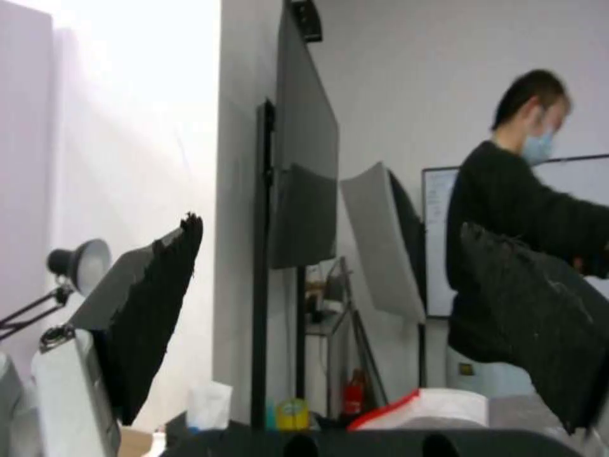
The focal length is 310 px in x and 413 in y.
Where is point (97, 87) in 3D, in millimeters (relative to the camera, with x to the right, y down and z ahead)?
(-744, -379, 1088)

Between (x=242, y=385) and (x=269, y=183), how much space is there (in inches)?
21.55

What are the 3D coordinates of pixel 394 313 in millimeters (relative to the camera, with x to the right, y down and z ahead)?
(595, 428, 2072)

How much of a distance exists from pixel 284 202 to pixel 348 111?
243.6 cm

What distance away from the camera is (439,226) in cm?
262.5

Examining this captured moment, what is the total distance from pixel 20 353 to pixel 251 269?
0.820m

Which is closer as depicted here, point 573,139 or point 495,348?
point 495,348

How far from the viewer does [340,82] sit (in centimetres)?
315.5

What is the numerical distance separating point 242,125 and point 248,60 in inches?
7.71

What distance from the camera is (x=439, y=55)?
2.867 metres

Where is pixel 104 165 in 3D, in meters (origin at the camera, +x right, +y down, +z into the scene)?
(-0.711, -0.167, 1.077)

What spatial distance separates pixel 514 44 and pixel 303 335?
2697mm

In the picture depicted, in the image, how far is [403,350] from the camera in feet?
10.050

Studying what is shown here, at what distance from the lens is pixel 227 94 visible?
1002mm

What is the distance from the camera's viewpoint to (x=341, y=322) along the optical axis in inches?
104.79

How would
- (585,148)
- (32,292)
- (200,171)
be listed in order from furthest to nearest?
(585,148) → (32,292) → (200,171)

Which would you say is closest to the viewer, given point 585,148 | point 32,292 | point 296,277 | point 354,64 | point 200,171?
point 200,171

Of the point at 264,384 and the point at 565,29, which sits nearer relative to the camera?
the point at 264,384

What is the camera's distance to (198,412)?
0.803 metres

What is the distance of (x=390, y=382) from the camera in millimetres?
3092

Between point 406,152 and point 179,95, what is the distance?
2360 millimetres

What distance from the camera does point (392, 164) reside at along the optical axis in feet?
9.629

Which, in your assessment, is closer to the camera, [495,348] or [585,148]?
[495,348]
